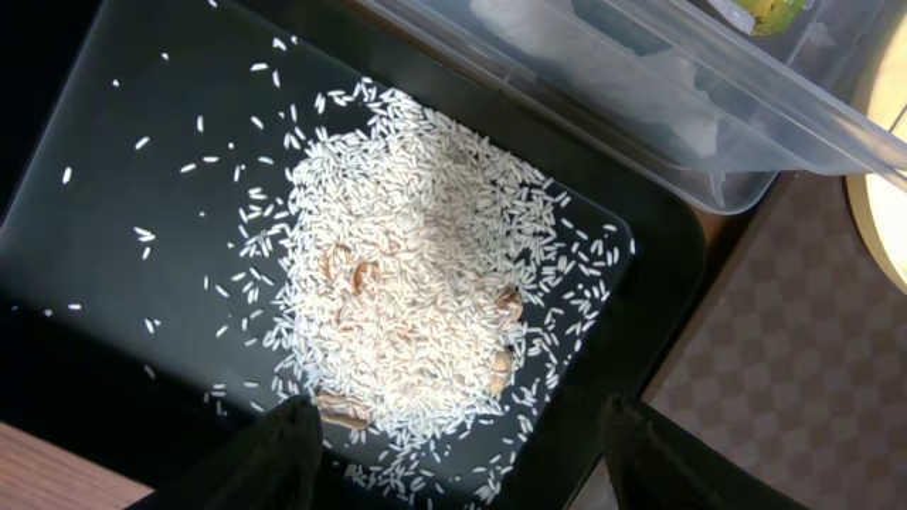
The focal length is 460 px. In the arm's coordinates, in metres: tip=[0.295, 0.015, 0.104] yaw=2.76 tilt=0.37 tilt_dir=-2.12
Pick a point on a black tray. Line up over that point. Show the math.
Black tray: pixel (85, 213)
Where the gripper would land: (439, 312)
Offset right in the picture ~ -0.151 m
Offset up in the picture ~ 0.042 m
Picture right, in the arm's axes = (cos(yaw), sin(yaw)) = (cos(2.76), sin(2.76)) = (-0.928, 0.372)
Picture up, in the arm's axes = (-sin(yaw), cos(yaw)) = (-0.372, -0.928)
Move = offset right * picture right + offset up * picture up = -0.151 * (-0.928, 0.372) + 0.042 * (-0.372, -0.928) = (0.125, -0.095) m
Target = tip + move = (0.295, 0.015) + (0.125, -0.095) = (0.420, -0.080) m
Distance to move = sqrt(0.125**2 + (-0.095)**2) = 0.157 m
Lined up before moving (within 0.02 m)? 0.157 >= 0.02, so no
